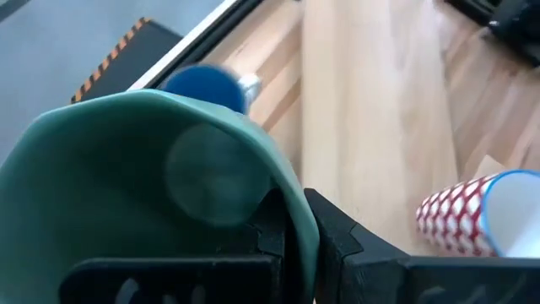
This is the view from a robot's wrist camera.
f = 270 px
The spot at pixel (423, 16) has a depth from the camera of 16 inches.
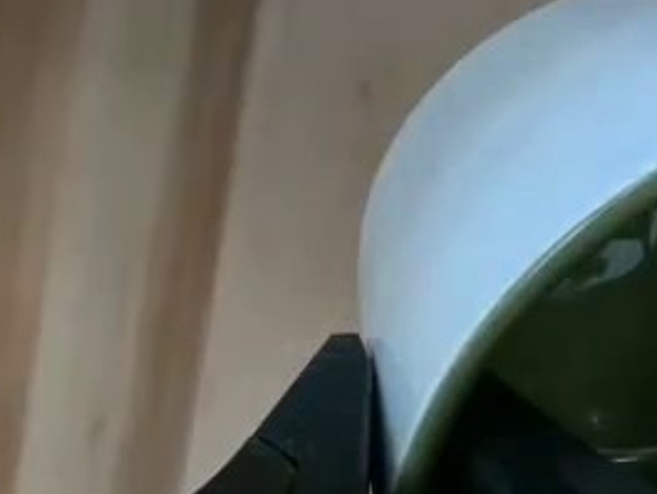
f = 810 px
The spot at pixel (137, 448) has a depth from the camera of 9 inches.
